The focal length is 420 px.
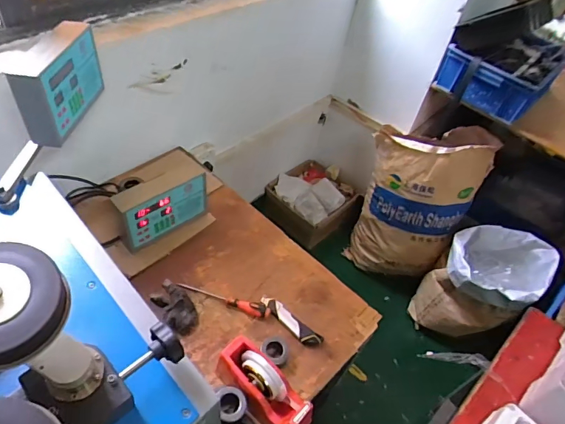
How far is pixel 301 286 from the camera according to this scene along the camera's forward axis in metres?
1.00

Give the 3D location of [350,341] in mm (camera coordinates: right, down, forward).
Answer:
(148, 285, 926)

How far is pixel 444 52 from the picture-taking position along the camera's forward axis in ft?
4.55

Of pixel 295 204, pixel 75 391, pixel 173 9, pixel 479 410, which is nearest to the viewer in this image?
pixel 75 391

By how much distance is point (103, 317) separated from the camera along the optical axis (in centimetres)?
66.9

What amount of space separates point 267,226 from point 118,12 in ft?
2.11

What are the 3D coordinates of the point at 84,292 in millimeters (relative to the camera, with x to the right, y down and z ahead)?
(-334, 135, 684)

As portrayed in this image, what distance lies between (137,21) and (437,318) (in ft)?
4.68

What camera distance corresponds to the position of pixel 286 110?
160.8 cm

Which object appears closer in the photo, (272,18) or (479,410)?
(479,410)

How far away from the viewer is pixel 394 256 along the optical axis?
1.73 m

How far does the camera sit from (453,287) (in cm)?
156.5

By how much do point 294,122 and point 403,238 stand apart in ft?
2.08

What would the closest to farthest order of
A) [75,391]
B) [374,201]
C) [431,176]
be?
[75,391] → [431,176] → [374,201]

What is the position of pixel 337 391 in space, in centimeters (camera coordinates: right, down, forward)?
(19.3, 63.2, 147.7)

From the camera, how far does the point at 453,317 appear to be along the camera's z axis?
1.58m

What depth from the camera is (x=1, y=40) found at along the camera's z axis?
83.8cm

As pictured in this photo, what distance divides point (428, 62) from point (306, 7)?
451 mm

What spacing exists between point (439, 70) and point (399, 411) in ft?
3.86

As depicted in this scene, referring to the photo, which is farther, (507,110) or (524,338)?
(507,110)

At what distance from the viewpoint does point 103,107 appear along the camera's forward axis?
1.07 metres

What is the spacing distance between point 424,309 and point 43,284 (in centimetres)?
147.4

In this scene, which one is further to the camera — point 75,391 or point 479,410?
point 479,410
